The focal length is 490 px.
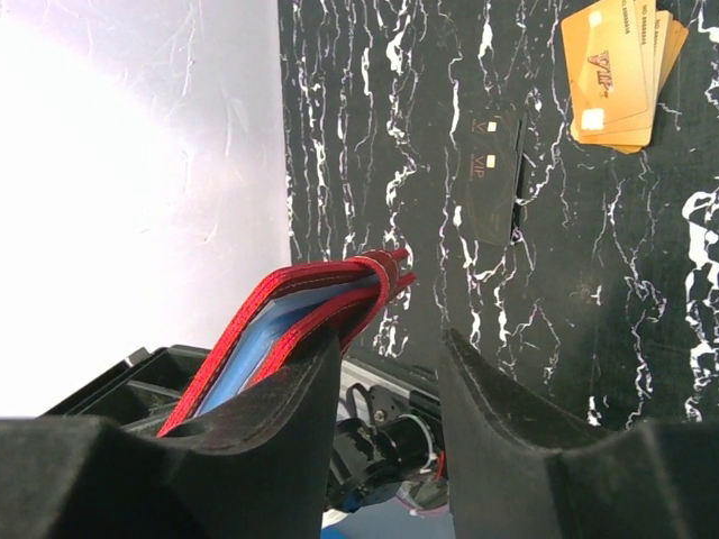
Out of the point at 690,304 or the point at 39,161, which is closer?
the point at 690,304

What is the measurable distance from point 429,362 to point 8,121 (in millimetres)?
536

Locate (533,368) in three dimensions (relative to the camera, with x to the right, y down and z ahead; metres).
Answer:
(0.160, 0.092, 0.437)

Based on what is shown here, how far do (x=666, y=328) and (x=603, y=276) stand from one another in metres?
0.059

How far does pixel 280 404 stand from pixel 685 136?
342mm

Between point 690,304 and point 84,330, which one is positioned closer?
point 690,304

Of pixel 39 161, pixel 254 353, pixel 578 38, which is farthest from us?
pixel 39 161

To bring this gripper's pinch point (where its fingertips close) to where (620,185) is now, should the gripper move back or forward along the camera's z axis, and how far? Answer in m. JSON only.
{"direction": "forward", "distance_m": 0.202}

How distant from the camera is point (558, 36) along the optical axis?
1.227 ft

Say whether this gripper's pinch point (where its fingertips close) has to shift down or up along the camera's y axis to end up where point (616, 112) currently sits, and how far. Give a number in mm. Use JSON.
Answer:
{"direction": "up", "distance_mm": 133}

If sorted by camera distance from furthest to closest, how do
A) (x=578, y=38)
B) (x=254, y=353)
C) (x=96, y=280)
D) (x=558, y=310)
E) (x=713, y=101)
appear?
(x=96, y=280) → (x=558, y=310) → (x=578, y=38) → (x=713, y=101) → (x=254, y=353)

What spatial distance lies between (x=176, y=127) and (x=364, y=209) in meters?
0.279

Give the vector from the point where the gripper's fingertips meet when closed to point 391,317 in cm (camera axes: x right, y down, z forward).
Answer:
(3.1, 3.8, 44.7)

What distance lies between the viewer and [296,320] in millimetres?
125

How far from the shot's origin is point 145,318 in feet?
2.224

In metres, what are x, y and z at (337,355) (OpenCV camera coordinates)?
(-0.006, 0.024, 0.135)

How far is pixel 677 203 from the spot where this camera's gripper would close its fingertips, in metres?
0.280

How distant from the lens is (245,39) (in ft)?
2.295

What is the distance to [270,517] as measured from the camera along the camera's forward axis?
2.66 inches

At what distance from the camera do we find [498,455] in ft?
0.211

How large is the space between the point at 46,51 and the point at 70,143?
0.328 feet

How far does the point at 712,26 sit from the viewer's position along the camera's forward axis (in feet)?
0.953

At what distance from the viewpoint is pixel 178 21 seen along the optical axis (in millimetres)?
644

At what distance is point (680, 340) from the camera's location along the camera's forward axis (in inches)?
13.00

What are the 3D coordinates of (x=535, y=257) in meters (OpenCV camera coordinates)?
(0.155, -0.010, 0.419)

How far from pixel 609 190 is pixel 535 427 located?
0.340 metres

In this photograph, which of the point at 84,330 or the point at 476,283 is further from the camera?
the point at 84,330
